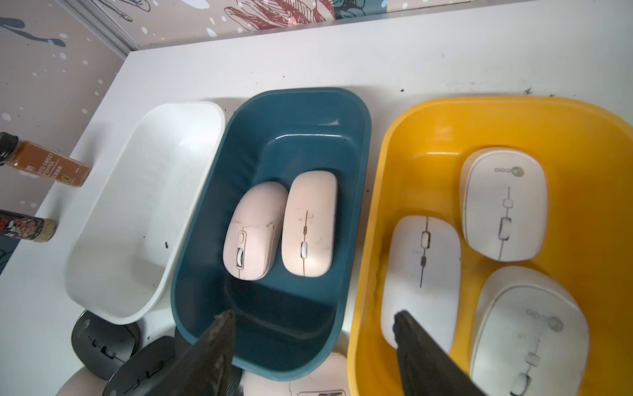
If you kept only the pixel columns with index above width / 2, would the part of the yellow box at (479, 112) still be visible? yes
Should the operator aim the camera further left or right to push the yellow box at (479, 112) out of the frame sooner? left
